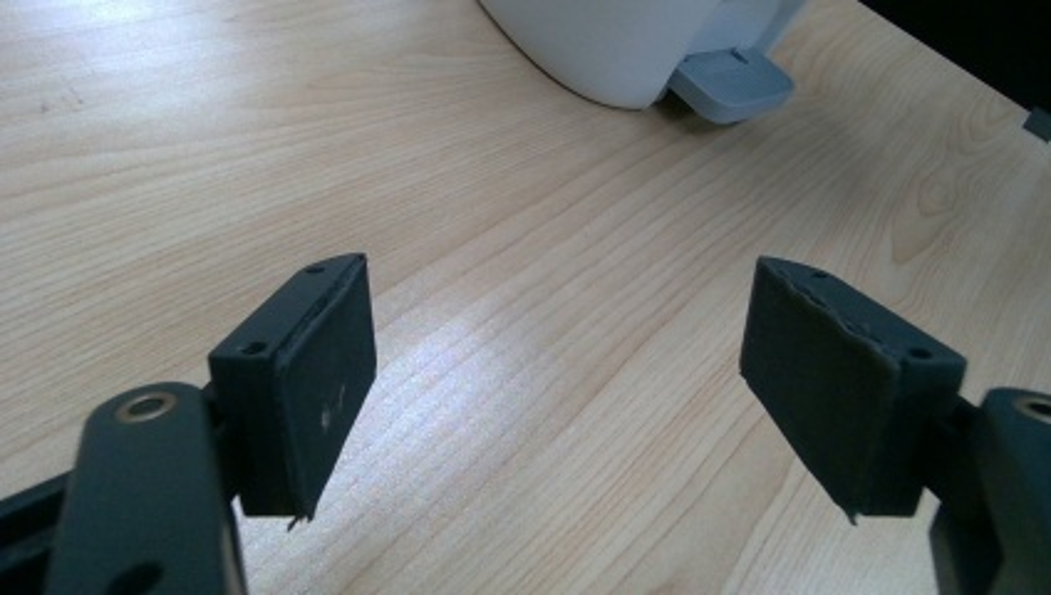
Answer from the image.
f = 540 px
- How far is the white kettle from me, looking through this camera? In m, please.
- 0.255 m
